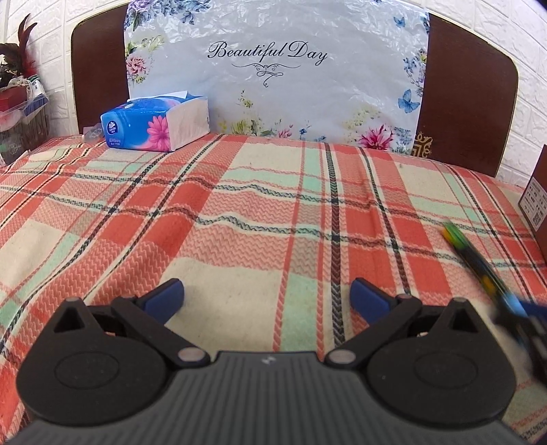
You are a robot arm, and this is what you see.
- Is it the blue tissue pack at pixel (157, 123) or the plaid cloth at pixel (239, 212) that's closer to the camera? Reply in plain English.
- I'd say the plaid cloth.
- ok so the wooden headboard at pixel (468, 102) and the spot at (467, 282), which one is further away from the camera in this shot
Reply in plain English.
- I think the wooden headboard at pixel (468, 102).
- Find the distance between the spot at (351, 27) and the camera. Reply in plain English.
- 26.0 cm.
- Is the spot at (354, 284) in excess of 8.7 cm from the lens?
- Yep
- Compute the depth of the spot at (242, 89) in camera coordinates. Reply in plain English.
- It's about 33.6 cm away.
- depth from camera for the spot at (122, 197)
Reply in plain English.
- Roughly 21.3 cm.
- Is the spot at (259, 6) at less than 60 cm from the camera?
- Yep
